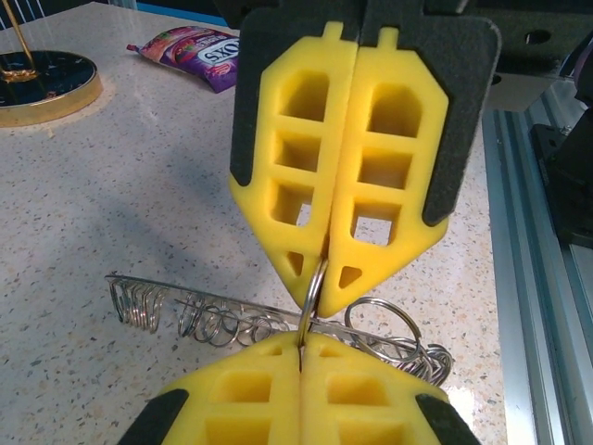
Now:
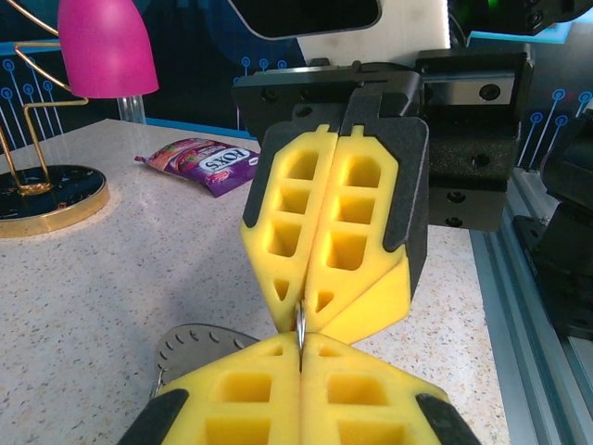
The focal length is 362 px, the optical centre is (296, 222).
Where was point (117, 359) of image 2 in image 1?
[120, 248]
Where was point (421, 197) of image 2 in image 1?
moved
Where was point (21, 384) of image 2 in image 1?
[30, 266]
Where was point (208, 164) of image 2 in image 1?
[207, 55]
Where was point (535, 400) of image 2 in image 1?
[527, 300]
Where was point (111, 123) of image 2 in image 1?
[98, 7]
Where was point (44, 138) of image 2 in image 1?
[25, 21]
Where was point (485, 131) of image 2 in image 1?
moved
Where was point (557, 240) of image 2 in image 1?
[577, 149]
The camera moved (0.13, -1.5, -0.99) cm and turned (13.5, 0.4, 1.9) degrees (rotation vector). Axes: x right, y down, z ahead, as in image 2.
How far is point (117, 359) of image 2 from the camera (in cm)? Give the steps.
In image 1: (120, 248)
Lens distortion: small
Corrected for the turn = (120, 248) rotated by (-13.5, -0.4, -1.9) degrees = (111, 343)
Disparity in y = 343 - 359 = -16 px
Pixels from centre = 343 - 222 = 121 px
Depth = (focal length * move down - pixels from centre * move ahead) / disparity = (362 * (-1.5) - 121 * (-0.99)) / (-16) = (-543 - (-119.79)) / (-16) = -423.21 / (-16) = 26.5 cm
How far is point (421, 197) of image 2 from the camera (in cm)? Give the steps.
In image 1: it moved, so can't triangulate
Depth by eye ~ 9.9 cm
